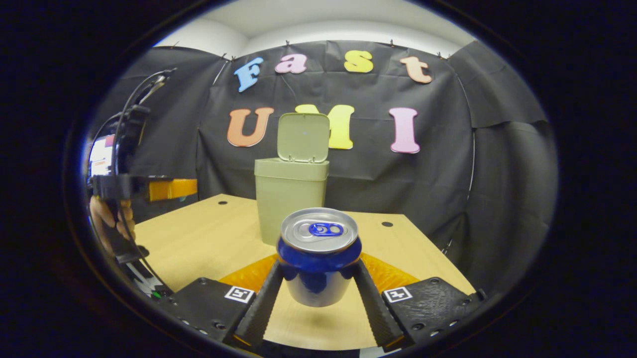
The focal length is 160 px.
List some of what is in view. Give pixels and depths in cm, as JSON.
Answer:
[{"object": "bin", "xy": [291, 194], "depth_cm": 41.8}, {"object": "pop can", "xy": [318, 253], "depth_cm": 9.0}, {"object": "tabletop", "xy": [199, 234], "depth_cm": 42.8}]

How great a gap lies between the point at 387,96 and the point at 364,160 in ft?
1.57

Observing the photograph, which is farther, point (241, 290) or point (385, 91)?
point (385, 91)

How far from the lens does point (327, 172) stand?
468 millimetres

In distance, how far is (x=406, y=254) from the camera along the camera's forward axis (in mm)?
418

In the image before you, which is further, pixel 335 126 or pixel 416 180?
pixel 335 126

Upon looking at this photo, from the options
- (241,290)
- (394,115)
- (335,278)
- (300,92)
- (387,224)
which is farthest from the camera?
(300,92)

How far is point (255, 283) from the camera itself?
0.08m

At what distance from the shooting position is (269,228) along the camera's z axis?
0.46 meters

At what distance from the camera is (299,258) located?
9.1 cm

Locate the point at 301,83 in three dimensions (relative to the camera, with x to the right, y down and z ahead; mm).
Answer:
(-131, -764, 849)

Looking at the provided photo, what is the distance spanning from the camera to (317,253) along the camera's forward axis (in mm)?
91

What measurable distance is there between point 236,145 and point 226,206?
1.473ft

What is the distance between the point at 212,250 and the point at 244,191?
62.8 cm

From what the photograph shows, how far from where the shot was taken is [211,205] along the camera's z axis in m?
0.73

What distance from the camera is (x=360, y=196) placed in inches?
34.08

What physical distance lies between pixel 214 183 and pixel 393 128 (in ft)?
4.02

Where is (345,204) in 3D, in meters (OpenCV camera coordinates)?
(0.139, 0.131, 0.893)
